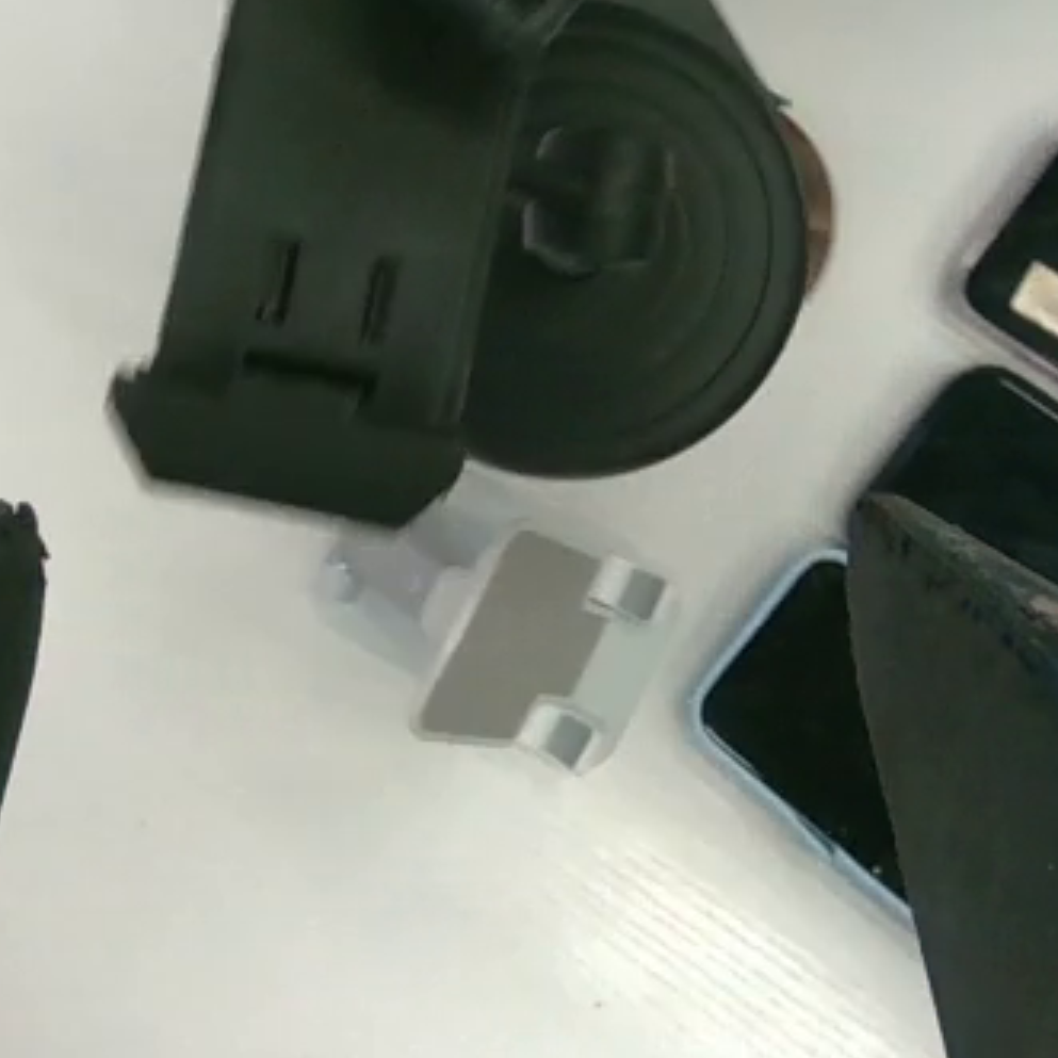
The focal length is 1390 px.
<question>Not the length, the width: how wide is the phone stand at (522, 618)? (Unit: centimeters) A rough figure will do.</question>
<answer>6 cm.</answer>
<question>how big is the phone stand at (522, 618) lengthwise
(Unit: centimeters) A rough figure will do.</question>
<answer>11 cm.</answer>
<question>Let me know the depth of the phone stand at (522, 618). (Unit: centimeters) A rough figure will do.</question>
<answer>39 cm.</answer>
